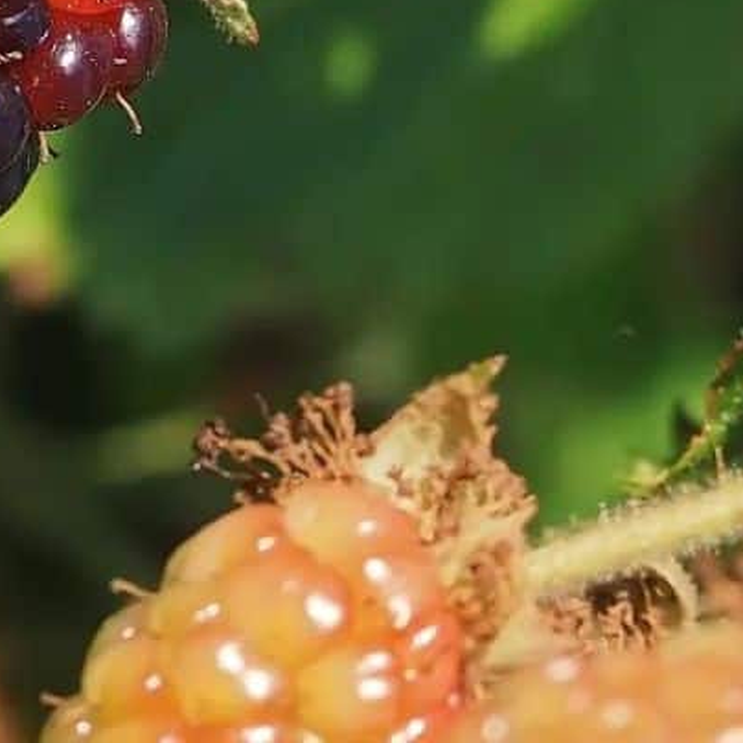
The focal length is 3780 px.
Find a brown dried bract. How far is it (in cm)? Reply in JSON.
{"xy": [412, 477], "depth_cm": 11.7}
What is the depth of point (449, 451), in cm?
11.7
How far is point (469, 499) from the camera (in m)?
0.114
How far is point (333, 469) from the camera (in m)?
0.117
